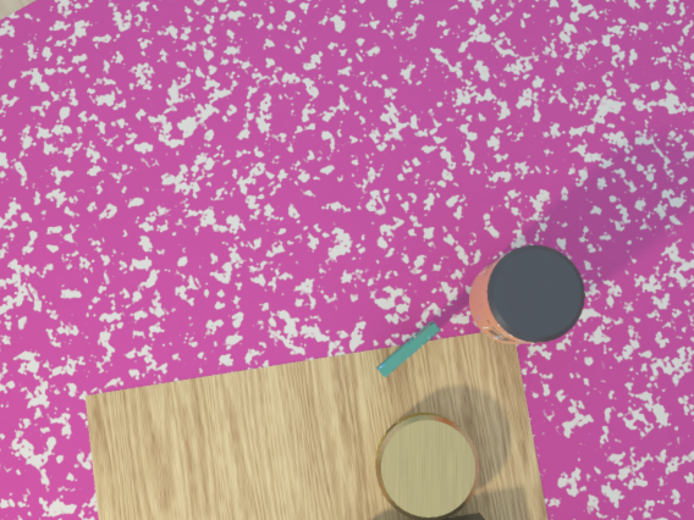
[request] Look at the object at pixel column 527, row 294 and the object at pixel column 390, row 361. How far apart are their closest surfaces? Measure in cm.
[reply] 3 centimeters.
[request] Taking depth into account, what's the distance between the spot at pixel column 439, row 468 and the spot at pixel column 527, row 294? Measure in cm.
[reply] 17 centimeters.
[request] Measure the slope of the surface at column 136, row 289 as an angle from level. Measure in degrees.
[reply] 0 degrees.
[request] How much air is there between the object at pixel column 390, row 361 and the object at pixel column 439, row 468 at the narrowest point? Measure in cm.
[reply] 4 centimeters.
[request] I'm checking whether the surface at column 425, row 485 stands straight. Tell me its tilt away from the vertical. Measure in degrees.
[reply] 90 degrees.
